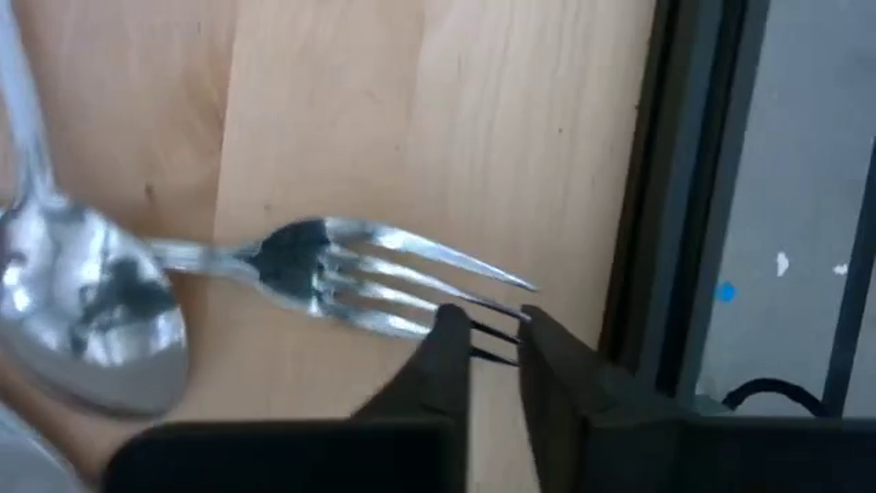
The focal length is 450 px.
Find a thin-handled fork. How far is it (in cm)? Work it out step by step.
Pixel: (303, 266)
Edge pixels: (330, 316), (354, 219)
Span in pixels = √((354 − 330)² + (316 − 219)²) = 100 px
Real span ≈ 2.5 cm
Distance = focal length × real span / span in pixels = 450 × 2.5 / 100 = 11.2 cm
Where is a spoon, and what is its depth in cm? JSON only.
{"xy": [92, 326], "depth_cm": 10.5}
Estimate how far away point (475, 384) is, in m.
0.118
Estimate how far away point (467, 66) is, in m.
0.112
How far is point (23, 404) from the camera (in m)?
0.106
